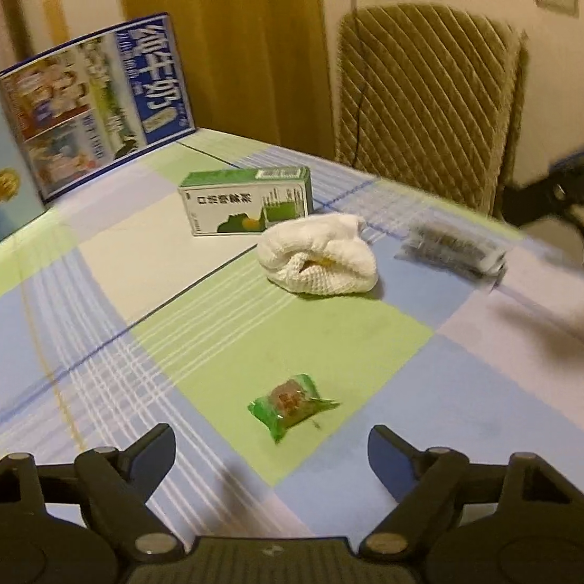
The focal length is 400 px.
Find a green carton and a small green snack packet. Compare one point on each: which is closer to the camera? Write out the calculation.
Green carton: at (248, 199), depth ≈ 33.1 cm
Small green snack packet: at (290, 405), depth ≈ 21.5 cm
Compare the depths: 21.5 < 33.1
Closer: small green snack packet
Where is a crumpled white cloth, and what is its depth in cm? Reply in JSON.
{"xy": [318, 254], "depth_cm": 26.6}
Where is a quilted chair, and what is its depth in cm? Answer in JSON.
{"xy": [425, 90], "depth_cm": 64.9}
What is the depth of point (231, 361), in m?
0.26
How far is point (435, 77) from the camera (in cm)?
61.2
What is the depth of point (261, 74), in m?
0.74
